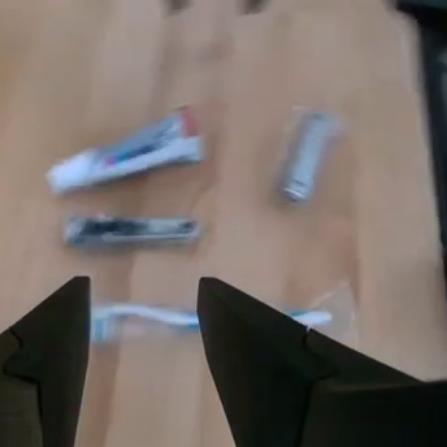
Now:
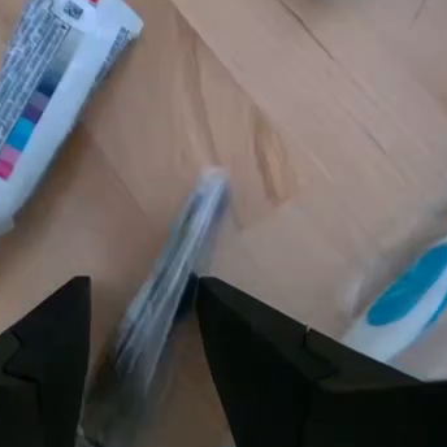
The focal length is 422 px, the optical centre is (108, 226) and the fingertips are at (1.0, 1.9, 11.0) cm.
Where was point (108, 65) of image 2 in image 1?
[173, 161]
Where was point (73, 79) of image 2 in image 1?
[156, 155]
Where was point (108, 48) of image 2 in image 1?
[179, 155]
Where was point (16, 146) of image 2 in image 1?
[119, 159]
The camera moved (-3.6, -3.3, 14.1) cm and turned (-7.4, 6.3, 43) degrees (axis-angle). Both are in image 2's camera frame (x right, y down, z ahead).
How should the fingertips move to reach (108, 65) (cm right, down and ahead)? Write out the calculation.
Match in image 1: (173, 161)
Lens distortion: small
Corrected for the turn = (173, 161) rotated by (7.4, -6.3, -43) degrees = (48, 98)
Disparity in x = 48 - 108 = -60 px
Pixels from centre = 48 - 108 = -60 px
Depth = (focal length * move right - pixels from centre * move ahead) / disparity = (422 * (-3.6) - (-60) * 14.1) / (-60) = (-1519.2 - (-846)) / (-60) = -673.2 / (-60) = 11.2 cm
Right of the camera = (x - centre x) * depth / focal length = (108 - 108) * 11.2 / 422 = 0.0 cm
Down from the camera = (y - centre y) * depth / focal length = (65 - 226) * 11.2 / 422 = -4.3 cm
From the fingertips = (right, down, depth) - fingertips = (0.0, -4.3, 11.2) - (1.0, 1.9, 11.0) = (-1.0, -6.2, 0.2) cm
Between the fingers? no
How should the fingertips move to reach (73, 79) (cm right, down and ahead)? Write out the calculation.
Match in image 1: (156, 155)
Lens distortion: too large to triangulate
Estimated depth ~ 10.7 cm
Right of the camera = (x - centre x) * depth / focal length = (73 - 108) * 10.7 / 422 = -0.9 cm
Down from the camera = (y - centre y) * depth / focal length = (79 - 226) * 10.7 / 422 = -3.7 cm
From the fingertips = (right, down, depth) - fingertips = (-0.9, -3.7, 10.7) - (1.0, 1.9, 11.0) = (-1.9, -5.6, -0.3) cm
Between the fingers? no
